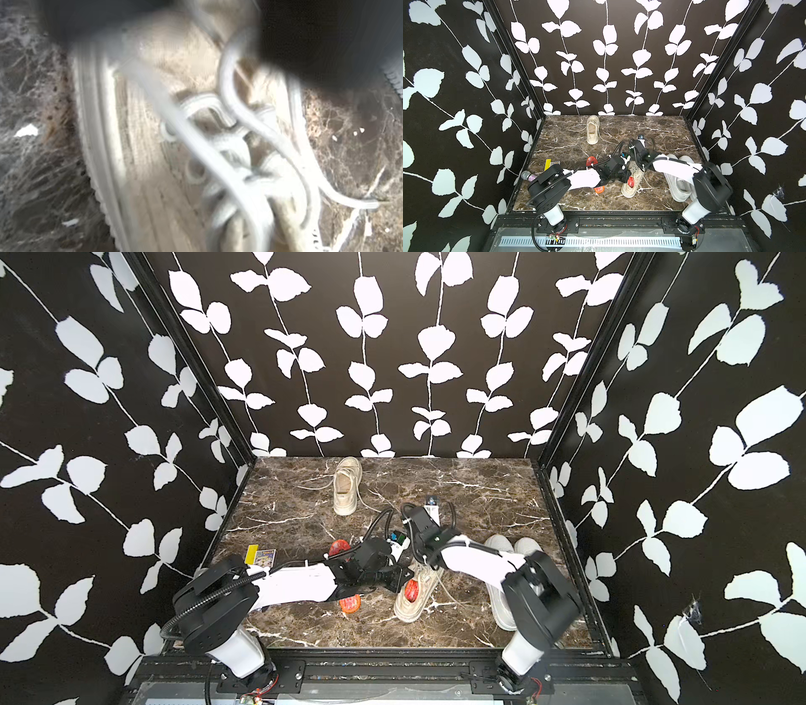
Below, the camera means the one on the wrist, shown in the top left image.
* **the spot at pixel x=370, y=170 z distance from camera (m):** 0.22
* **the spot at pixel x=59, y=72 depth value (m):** 0.15
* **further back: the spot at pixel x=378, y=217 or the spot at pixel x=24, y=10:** spot at pixel x=378, y=217
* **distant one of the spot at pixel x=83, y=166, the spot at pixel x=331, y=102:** spot at pixel x=331, y=102
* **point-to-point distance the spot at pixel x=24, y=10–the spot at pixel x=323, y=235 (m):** 0.19
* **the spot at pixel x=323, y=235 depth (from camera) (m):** 0.19
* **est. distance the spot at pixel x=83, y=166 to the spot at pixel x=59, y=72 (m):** 0.04
